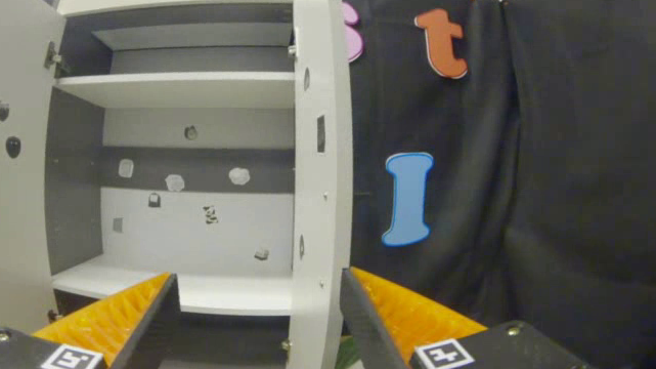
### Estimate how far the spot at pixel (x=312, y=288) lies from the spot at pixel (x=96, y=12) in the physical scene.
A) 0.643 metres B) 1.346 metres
A

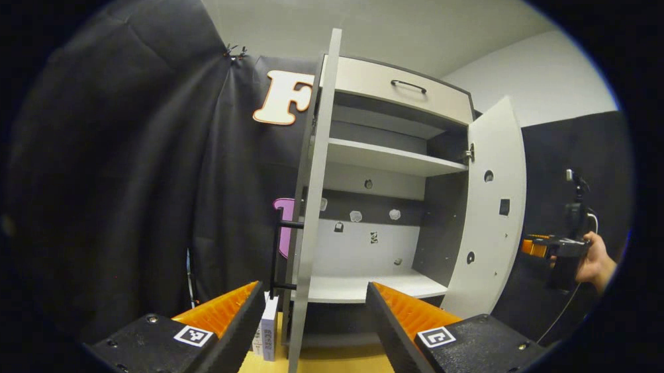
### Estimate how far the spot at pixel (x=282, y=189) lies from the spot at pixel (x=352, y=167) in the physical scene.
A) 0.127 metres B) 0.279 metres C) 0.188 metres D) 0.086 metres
B

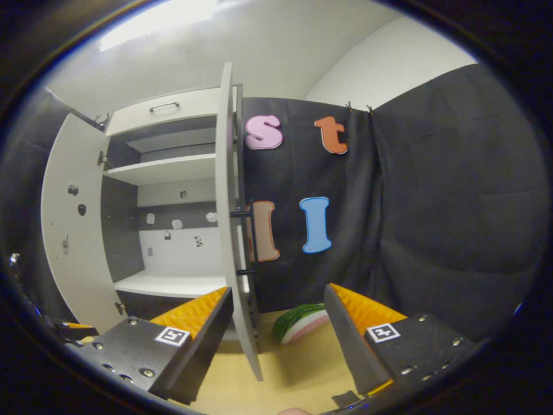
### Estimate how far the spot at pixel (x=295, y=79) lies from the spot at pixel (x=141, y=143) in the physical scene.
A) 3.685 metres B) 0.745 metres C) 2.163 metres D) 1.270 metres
C

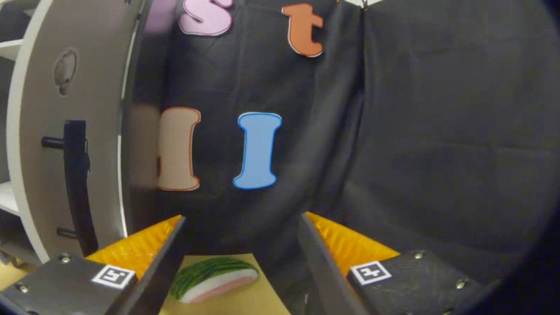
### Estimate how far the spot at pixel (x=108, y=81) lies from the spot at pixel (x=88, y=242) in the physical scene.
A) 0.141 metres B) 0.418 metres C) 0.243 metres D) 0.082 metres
C

